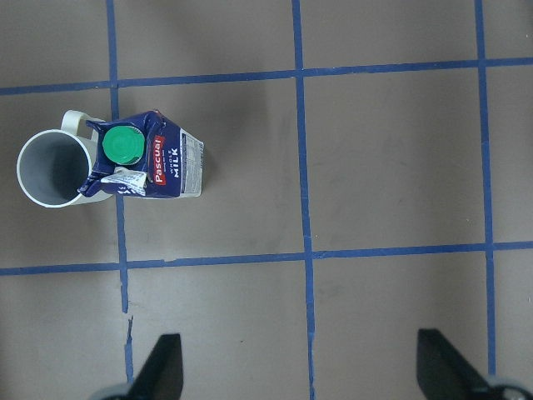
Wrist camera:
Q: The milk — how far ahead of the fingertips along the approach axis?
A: Counting only the direction the gripper points, the milk is ahead of the jaw tips by 6.5 inches.
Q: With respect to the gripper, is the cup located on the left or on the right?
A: Relative to the gripper, the cup is on the left.
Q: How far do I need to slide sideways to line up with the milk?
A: The TCP must translate sideways to align with the milk, by 4.4 inches to the left.
